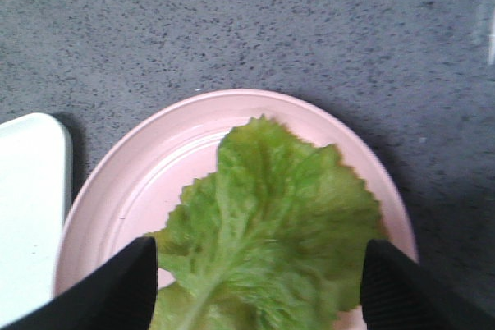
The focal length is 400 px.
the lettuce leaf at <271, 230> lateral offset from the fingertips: 0.005 meters right
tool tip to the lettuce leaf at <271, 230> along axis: 0.082 meters
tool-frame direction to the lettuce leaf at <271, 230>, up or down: down
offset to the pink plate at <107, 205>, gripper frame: 0.093 meters left, 0.039 meters down, 0.122 meters forward
